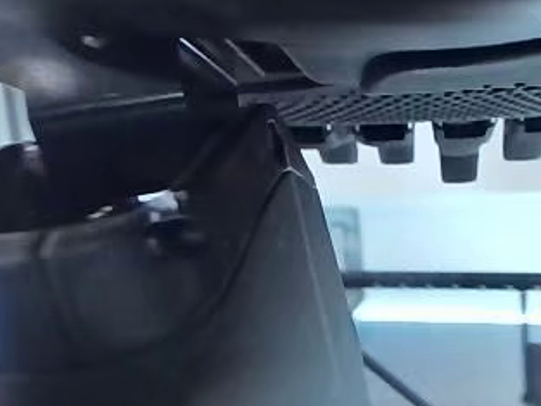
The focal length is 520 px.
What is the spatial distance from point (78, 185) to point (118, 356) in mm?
25

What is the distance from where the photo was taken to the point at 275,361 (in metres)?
0.066

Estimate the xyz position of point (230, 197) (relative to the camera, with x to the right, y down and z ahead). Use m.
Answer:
(-0.004, -0.001, 0.063)

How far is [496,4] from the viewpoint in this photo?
50 millimetres

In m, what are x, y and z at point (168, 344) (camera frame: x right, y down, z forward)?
(-0.010, 0.015, 0.056)

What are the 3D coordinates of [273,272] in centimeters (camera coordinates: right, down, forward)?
(0.1, 0.9, 6.7)

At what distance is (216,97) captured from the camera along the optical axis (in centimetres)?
7.1

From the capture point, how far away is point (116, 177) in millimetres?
71

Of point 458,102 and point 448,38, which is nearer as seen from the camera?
point 448,38

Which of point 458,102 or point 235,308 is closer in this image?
point 235,308

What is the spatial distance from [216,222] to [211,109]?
0.73 inches

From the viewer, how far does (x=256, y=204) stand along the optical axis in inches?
2.62

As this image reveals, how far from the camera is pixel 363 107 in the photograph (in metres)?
0.085

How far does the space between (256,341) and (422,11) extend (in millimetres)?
42

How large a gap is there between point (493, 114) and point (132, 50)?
6.9 cm

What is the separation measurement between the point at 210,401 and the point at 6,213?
33 mm

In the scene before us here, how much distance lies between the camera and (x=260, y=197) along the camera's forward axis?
6.8 centimetres

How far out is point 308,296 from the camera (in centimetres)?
7.3

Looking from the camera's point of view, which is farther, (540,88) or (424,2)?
(540,88)

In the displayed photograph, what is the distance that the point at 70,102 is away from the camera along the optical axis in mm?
71
